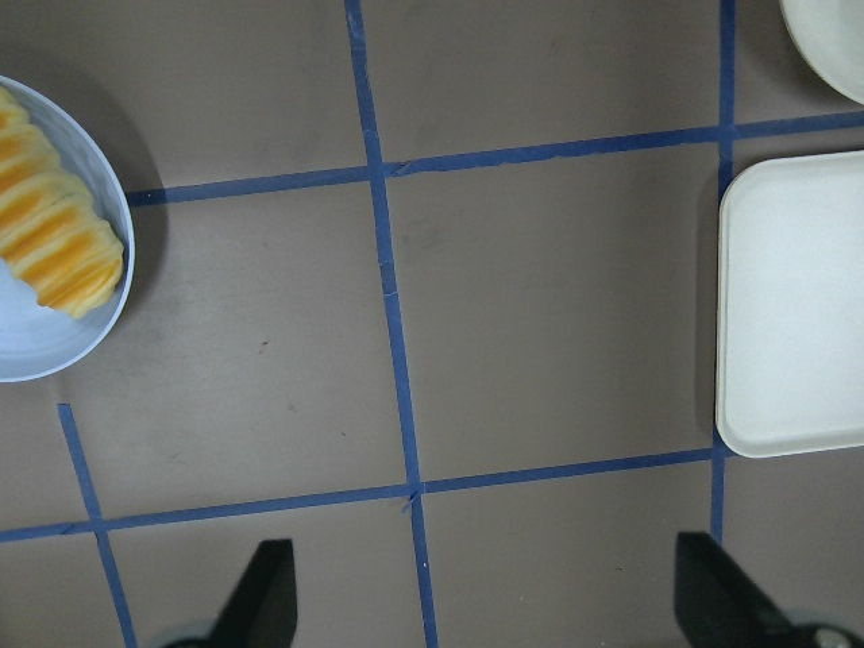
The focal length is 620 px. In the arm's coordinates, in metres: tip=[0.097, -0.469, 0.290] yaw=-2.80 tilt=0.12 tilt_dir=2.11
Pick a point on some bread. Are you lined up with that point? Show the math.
Bread: pixel (58, 246)
Where the gripper would land: (442, 320)
Gap right in the image ≈ -0.235 m
Gap up in the image ≈ 0.061 m
Image right, in the arm's axes = (cos(yaw), sin(yaw)) = (cos(-2.80), sin(-2.80)) = (-0.942, -0.335)
Image up, in the arm's axes = (-sin(yaw), cos(yaw)) = (0.335, -0.942)
Move = gap right × image right + gap up × image up = -0.235 × (-0.942, -0.335) + 0.061 × (0.335, -0.942) = (0.242, 0.021) m
Goal = tip + move = (0.097, -0.469) + (0.242, 0.021) = (0.339, -0.448) m
Distance to move = √(0.242² + 0.021²) = 0.243 m
Lined up (within 0.02 m)? 0.243 ≥ 0.02, so no
